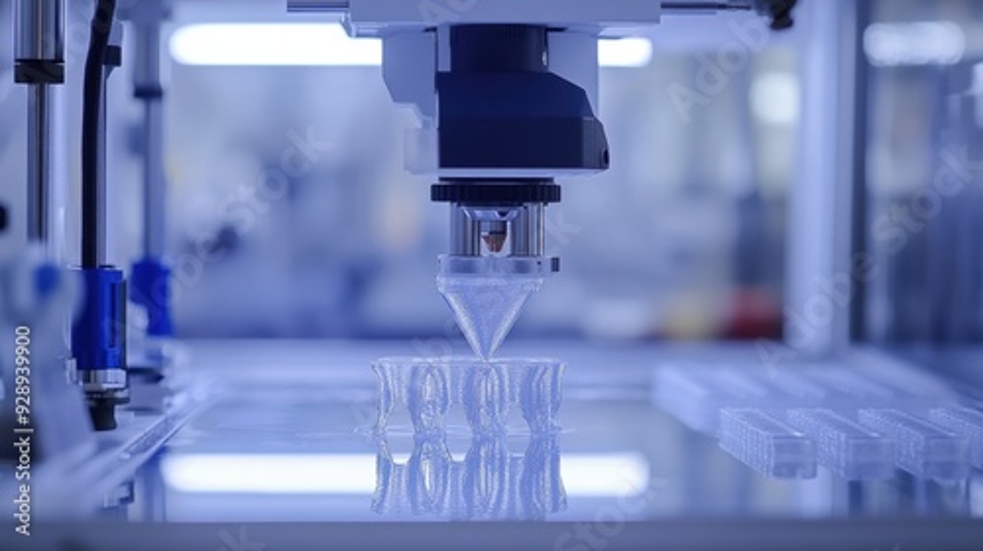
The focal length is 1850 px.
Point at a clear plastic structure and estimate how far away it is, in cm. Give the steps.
Location: (468, 394)
Edge pixels: (380, 394), (561, 396)
Size in the image = √((561 - 380)² + (396 - 394)²) = 181 px
Actual size ≈ 6.2 cm
Depth = focal length · actual size / size in the image = 1850 · 6.2 / 181 = 63.4 cm
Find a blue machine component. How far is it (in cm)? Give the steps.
Location: (101, 321)
Edge pixels: (97, 370), (105, 268)
Size in the image = √((105 - 97)² + (370 - 268)²) = 102 px
Actual size ≈ 3.3 cm
Depth = focal length · actual size / size in the image = 1850 · 3.3 / 102 = 59.9 cm
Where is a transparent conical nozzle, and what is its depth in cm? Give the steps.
Location: (486, 306)
Edge pixels: (455, 315), (541, 286)
Size in the image = √((541 - 455)² + (315 - 286)²) = 91 px
Actual size ≈ 3.1 cm
Depth = focal length · actual size / size in the image = 1850 · 3.1 / 91 = 63.0 cm
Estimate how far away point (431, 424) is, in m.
0.628
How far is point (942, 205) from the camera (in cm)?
80.4
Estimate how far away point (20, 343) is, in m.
0.586
